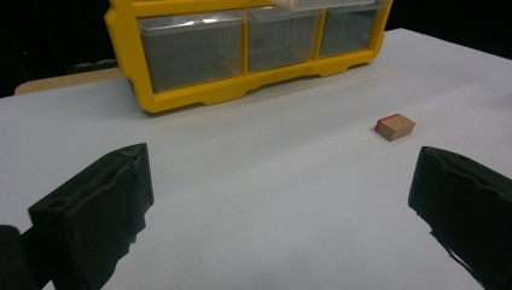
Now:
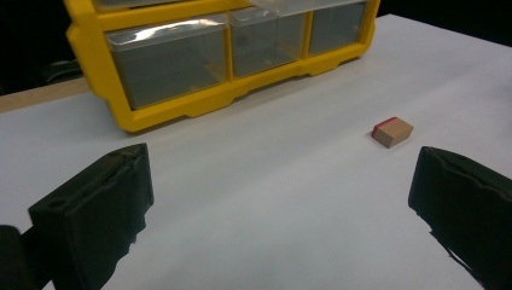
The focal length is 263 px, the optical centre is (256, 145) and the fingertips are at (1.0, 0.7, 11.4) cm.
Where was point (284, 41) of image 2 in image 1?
[297, 44]
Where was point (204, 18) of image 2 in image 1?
[225, 13]
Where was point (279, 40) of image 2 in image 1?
[292, 43]
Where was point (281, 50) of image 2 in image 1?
[294, 51]
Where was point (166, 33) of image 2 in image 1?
[189, 23]
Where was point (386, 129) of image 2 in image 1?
[389, 123]
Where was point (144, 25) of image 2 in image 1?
[171, 15]
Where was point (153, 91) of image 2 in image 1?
[174, 77]
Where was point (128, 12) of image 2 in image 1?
[159, 2]
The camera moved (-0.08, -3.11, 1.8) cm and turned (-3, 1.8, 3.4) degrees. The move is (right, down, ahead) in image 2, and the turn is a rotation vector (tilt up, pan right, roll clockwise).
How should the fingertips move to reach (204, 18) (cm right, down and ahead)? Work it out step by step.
Match in image 1: (225, 13)
Lens distortion: small
Without the rotation = (225, 13) rotated by (3, -1.8, -3.4) degrees = (207, -3)
Shift in y = -3 - 18 = -21 px
Pixels from centre = -3 - 145 = -148 px
Depth = (focal length * move down - pixels from centre * move ahead) / shift = (263 * (-3.11) - (-148) * 1.8) / (-21) = (-817.93 - (-266.4)) / (-21) = -551.53 / (-21) = 26.3 cm
Right of the camera = (x - centre x) * depth / focal length = (204 - 256) * 26.3 / 263 = -5.2 cm
Down from the camera = (y - centre y) * depth / focal length = (18 - 145) * 26.3 / 263 = -12.7 cm
Offset = (right, down, depth) - fingertips = (-5.2, -12.7, 26.3) - (1.0, 0.7, 11.4) = (-6.2, -13.4, 14.9) cm
Would the fingertips close on that exact spot? no
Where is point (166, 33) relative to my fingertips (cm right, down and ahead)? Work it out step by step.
Match in image 1: (189, 23)
Lens distortion: small
Without the rotation = (189, 23) rotated by (3, -1.8, -3.4) degrees = (170, 9)
Shift in y = 9 - 33 = -24 px
Pixels from centre = 9 - 145 = -136 px
Depth = (focal length * move down - pixels from centre * move ahead) / shift = (263 * (-3.11) - (-136) * 1.8) / (-24) = (-817.93 - (-244.8)) / (-24) = -573.13 / (-24) = 23.9 cm
Right of the camera ~ -8.3 cm
Down from the camera ~ -10.3 cm
Offset = (right, down, depth) - fingertips = (-8.3, -10.3, 23.9) - (1.0, 0.7, 11.4) = (-9.3, -11.0, 12.5) cm
Would the fingertips close on that exact spot? no
